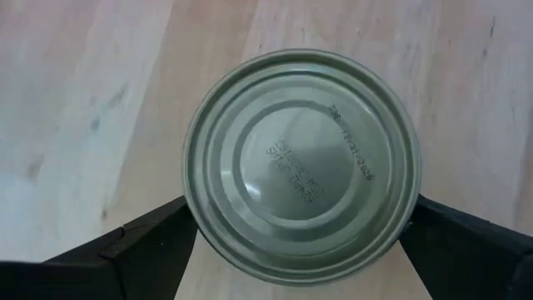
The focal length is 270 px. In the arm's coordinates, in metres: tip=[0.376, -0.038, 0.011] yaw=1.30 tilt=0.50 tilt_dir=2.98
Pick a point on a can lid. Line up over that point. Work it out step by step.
Can lid: pixel (301, 167)
Going straight down, the gripper lands at: (293, 200)
Error right in the picture ≈ 0.002 m
Error up in the picture ≈ 0.011 m
Picture right, in the arm's axes = (cos(yaw), sin(yaw)) = (cos(1.30), sin(1.30)) = (0.267, 0.964)
Picture up, in the arm's axes = (-sin(yaw), cos(yaw)) = (-0.964, 0.267)
Move = error right × picture right + error up × picture up = 0.002 × (0.267, 0.964) + 0.011 × (-0.964, 0.267) = (-0.010, 0.005) m
Target = tip + move = (0.376, -0.038) + (-0.010, 0.005) = (0.366, -0.033) m
Length of the move = √((-0.010)² + 0.005²) = 0.011 m
Already lined up (within 0.02 m)? 0.011 < 0.02, so yes
